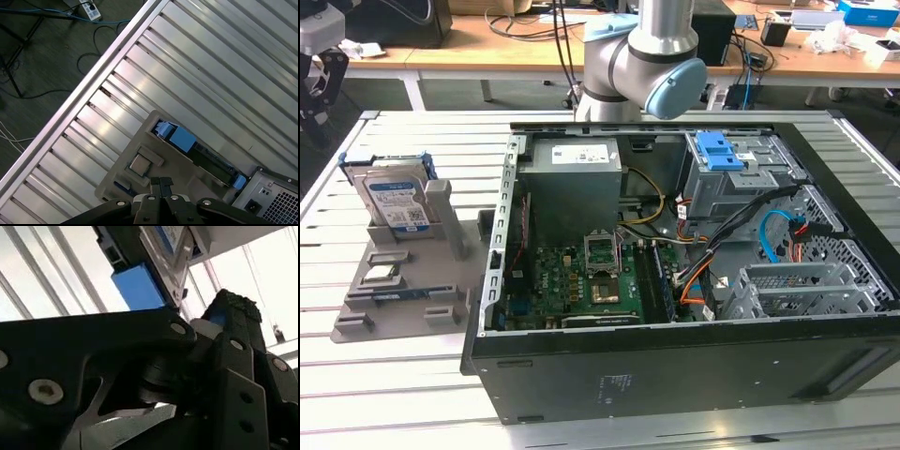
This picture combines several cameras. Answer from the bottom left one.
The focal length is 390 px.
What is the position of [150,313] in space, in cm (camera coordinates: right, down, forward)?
(0.1, -0.7, 11.3)

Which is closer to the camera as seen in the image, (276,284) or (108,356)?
(108,356)

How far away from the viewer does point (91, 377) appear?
0.315ft

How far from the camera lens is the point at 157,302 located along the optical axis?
0.218 meters

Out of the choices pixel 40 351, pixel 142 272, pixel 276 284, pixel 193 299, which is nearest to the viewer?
pixel 40 351

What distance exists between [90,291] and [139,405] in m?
0.311

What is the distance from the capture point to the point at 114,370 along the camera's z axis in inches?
3.92

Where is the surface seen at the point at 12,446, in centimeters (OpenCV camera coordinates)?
(-2.4, 1.9, 7.3)

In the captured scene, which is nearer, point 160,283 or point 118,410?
point 118,410

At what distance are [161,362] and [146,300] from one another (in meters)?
0.114

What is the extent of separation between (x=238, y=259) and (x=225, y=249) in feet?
0.062

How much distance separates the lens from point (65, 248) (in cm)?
38.8

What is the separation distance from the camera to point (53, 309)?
1.400ft

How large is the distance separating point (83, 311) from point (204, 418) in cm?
34.5

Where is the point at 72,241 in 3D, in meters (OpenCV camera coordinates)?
(-0.070, -0.090, 0.382)

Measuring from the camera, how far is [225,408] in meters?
0.084

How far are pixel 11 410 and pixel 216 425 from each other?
0.125ft

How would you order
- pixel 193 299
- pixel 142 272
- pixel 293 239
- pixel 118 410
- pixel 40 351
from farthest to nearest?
pixel 193 299 → pixel 293 239 → pixel 142 272 → pixel 118 410 → pixel 40 351

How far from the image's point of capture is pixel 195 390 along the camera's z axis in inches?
4.33

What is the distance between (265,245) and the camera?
348 mm

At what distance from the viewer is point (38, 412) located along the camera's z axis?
2.81 inches

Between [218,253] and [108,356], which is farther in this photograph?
[218,253]

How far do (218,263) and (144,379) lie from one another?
0.910 ft
